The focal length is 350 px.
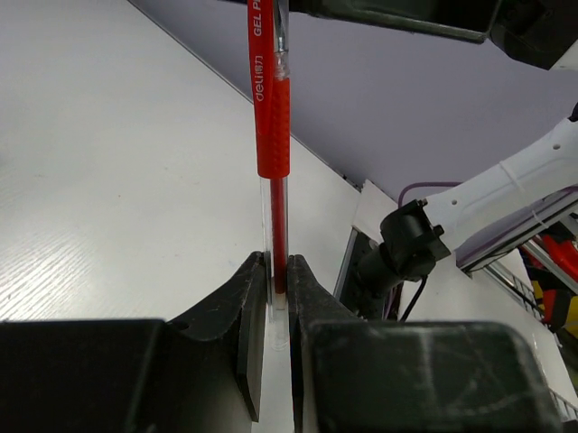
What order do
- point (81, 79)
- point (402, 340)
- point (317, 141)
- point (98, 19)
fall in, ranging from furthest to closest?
point (317, 141) → point (98, 19) → point (81, 79) → point (402, 340)

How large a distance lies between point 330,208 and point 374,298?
18.0 cm

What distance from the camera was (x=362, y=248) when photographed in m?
0.598

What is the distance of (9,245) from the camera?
0.963 feet

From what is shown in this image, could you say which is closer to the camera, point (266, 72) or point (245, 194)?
point (266, 72)

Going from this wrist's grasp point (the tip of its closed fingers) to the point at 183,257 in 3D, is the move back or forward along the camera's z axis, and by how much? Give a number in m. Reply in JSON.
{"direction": "forward", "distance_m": 0.238}

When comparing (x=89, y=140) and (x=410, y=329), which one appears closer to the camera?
(x=410, y=329)

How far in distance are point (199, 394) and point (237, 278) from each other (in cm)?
5.7

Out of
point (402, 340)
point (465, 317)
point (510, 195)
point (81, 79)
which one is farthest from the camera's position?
point (465, 317)

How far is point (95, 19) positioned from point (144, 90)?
0.166m

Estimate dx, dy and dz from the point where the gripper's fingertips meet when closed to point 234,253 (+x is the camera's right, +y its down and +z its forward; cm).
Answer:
(-6.4, 2.4, 28.4)

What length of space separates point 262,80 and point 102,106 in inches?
17.49

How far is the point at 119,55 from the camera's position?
0.541 metres

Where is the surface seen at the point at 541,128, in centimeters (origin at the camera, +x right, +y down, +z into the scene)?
(44.6, -16.6, 62.4)

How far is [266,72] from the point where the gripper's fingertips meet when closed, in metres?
0.079

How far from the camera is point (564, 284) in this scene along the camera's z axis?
1.266 m

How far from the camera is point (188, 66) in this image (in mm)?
642

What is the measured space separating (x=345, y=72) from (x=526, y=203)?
411 mm

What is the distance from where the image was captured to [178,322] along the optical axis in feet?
0.252

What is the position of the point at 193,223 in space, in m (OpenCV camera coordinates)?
(-0.118, 0.002, 0.425)

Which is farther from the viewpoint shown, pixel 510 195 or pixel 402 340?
pixel 510 195

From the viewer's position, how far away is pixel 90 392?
31mm

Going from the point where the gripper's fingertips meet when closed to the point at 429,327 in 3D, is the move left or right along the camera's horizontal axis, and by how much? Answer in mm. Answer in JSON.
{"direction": "right", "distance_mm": 19}

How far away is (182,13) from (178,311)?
625mm

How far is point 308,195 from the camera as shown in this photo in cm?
61.1

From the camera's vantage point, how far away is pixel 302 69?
2.276ft

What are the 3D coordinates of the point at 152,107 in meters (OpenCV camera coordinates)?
(-0.202, -0.165, 0.510)
